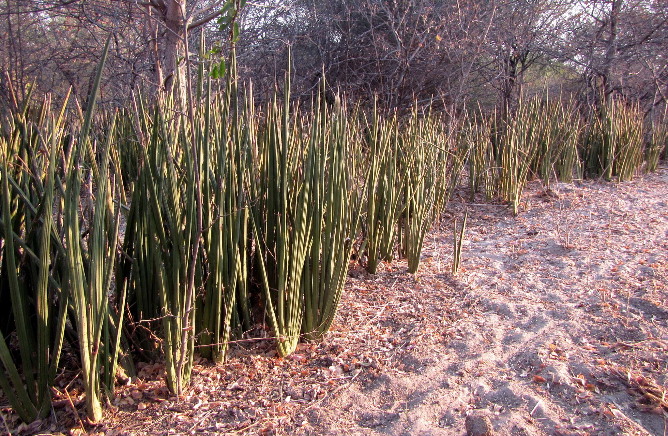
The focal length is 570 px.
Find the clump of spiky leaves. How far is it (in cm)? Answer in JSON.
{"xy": [330, 218], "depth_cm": 278.4}
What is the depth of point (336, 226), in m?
2.822
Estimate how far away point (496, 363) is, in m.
2.756
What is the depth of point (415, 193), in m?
3.773
